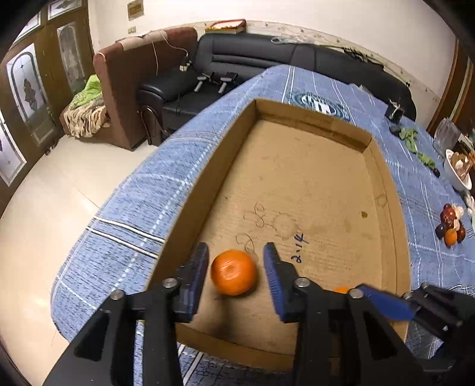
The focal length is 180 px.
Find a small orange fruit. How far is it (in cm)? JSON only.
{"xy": [233, 268], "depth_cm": 11.3}
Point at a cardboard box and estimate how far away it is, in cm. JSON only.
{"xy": [289, 173], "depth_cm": 20.2}
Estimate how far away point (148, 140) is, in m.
1.358
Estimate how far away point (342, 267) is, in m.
0.138
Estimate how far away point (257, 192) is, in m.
0.183
